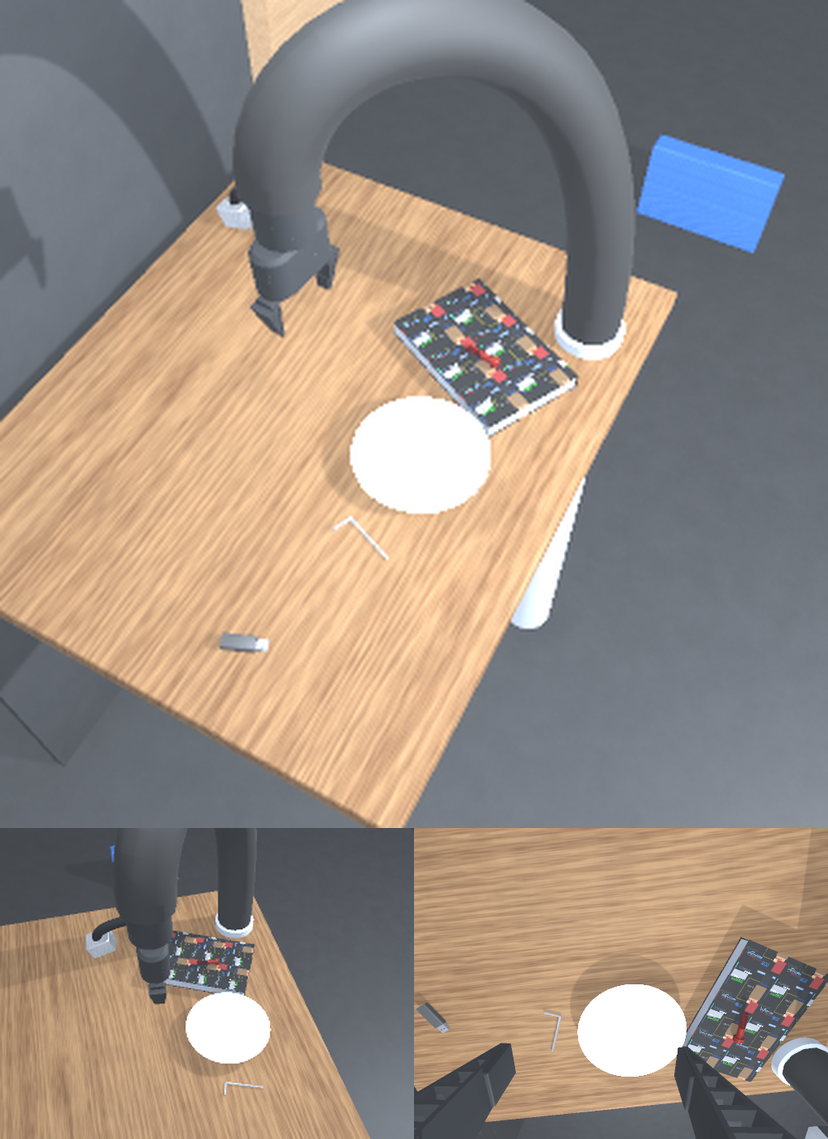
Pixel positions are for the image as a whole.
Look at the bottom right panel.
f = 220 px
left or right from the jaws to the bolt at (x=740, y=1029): right
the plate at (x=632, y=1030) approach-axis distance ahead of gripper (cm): 22.5
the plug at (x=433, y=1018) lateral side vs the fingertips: left
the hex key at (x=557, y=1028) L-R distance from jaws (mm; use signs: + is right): -89
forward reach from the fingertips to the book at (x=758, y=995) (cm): 21.2
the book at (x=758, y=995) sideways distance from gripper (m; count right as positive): 0.209
